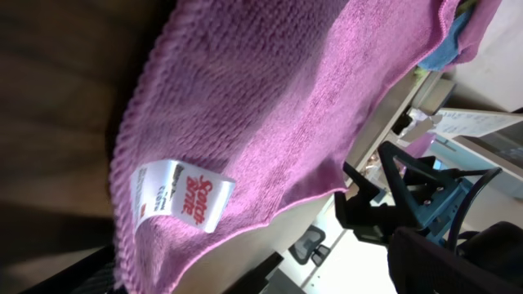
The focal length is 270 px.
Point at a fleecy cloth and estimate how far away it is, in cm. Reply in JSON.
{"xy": [271, 72], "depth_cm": 8.3}
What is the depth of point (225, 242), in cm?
19.7
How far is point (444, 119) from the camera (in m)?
1.359
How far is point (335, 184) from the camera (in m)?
0.289
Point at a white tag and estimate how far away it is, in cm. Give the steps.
Location: (178, 190)
Edge pixels: (131, 195), (228, 197)
Apparent size = √((228 − 131)² + (197 − 195)²) = 97 px
Actual size ≈ 2.9 cm
Depth = focal length × actual size ÷ apparent size = 270 × 2.9 ÷ 97 = 8.1 cm
